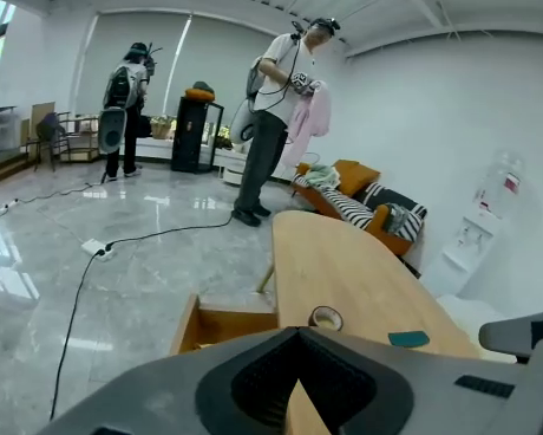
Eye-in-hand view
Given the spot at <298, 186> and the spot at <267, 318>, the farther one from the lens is the spot at <298, 186>.
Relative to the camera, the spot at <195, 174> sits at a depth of 2.58 m.
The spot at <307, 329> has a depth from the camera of 0.09 m.
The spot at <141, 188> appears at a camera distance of 1.69 m.
